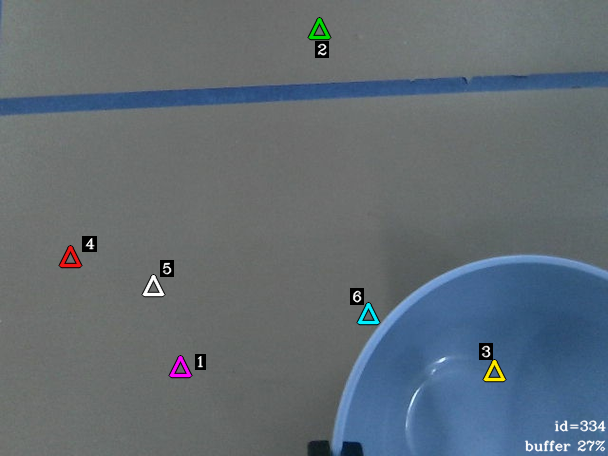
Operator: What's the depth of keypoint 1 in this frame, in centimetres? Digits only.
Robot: 21.7
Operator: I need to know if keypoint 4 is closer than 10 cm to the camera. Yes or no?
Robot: No.
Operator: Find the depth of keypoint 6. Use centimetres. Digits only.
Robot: 22.6
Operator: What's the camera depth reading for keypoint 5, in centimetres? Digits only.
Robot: 22.4
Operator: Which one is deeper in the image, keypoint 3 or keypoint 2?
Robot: keypoint 2
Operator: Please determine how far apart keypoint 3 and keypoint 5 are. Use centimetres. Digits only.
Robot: 17.0
